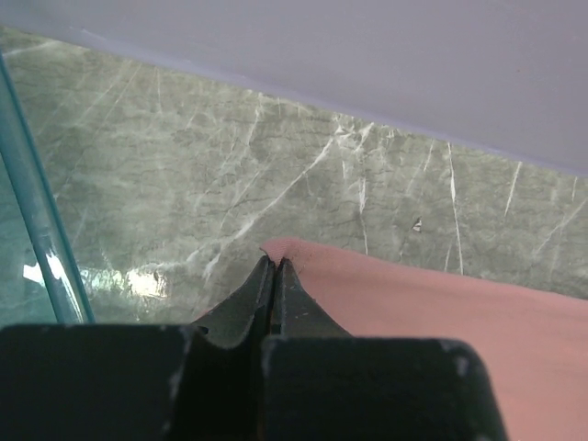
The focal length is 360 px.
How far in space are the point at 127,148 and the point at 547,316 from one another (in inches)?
14.65

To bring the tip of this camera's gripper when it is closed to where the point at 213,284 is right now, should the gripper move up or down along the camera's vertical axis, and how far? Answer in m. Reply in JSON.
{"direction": "down", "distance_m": 0.029}

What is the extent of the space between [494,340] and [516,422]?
85 millimetres

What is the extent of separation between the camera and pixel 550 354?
311mm

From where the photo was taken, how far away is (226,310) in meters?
0.089

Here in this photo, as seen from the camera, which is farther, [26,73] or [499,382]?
[499,382]

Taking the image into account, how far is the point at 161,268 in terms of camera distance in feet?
0.865

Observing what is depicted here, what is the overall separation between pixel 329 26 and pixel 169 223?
0.178m

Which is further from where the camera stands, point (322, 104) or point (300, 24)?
point (322, 104)

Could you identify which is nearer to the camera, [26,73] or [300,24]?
[300,24]

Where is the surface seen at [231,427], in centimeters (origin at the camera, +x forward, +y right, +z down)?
(6.0, -1.0, 3.5)

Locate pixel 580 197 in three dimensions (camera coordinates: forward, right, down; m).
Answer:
(0.399, 0.323, -0.028)

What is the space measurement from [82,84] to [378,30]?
219mm

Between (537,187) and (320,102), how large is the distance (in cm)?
25.6

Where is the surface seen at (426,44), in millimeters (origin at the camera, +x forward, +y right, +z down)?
(240, 90, -120)

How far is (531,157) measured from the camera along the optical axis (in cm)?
38.5

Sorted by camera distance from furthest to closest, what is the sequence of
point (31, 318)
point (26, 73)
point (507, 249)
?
point (507, 249), point (26, 73), point (31, 318)

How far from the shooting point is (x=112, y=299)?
0.824 ft

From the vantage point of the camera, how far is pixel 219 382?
0.050 metres

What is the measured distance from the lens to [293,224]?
298 mm

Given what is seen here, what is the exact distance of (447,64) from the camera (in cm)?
25.7

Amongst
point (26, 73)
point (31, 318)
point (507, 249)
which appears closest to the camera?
point (31, 318)

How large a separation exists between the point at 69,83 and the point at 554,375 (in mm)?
471

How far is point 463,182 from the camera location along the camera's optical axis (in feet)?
1.169

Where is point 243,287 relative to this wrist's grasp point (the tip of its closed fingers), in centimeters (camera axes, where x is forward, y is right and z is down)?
(-4.1, -0.9, 0.2)

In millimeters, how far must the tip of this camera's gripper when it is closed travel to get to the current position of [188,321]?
144

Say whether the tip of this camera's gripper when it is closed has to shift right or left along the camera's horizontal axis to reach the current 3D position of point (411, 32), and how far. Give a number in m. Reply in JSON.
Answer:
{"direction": "right", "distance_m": 0.083}
